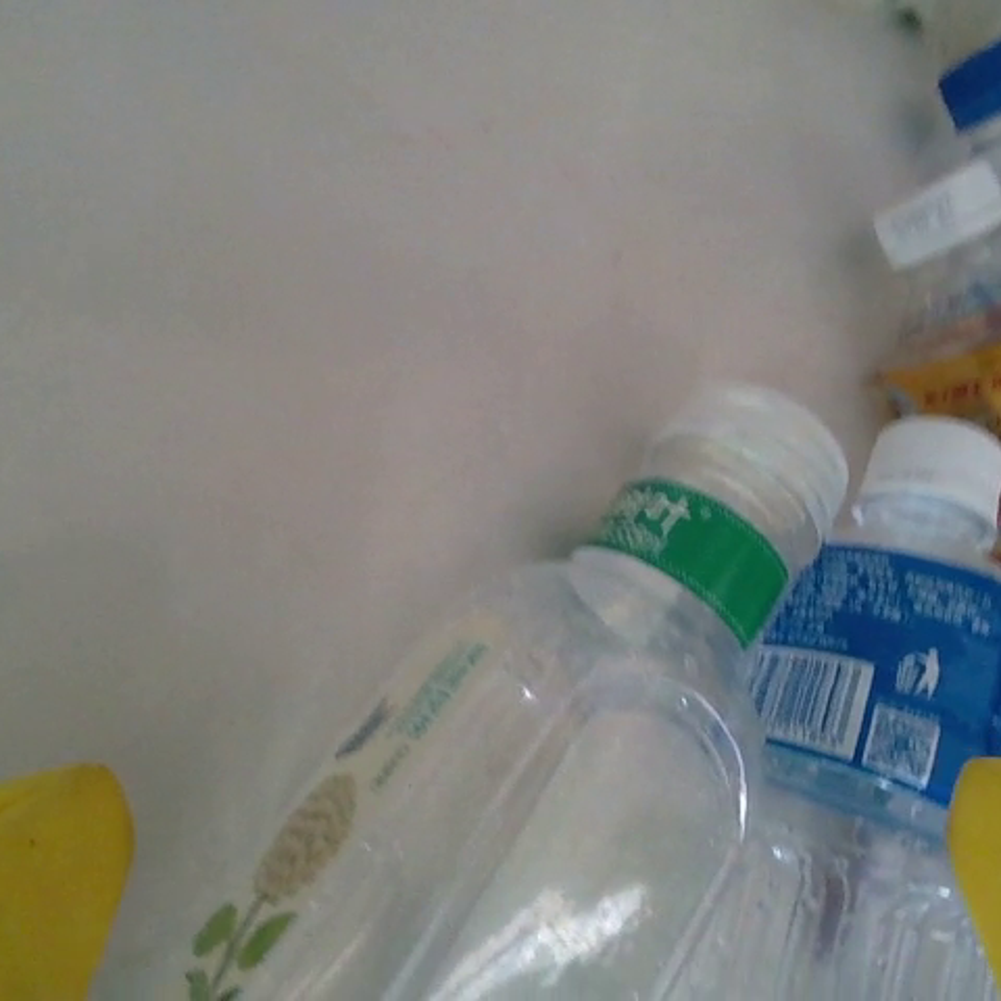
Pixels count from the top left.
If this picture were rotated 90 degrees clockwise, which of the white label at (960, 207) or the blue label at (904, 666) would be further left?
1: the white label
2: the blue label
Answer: 2
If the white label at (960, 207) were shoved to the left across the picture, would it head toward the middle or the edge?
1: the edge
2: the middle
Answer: 2
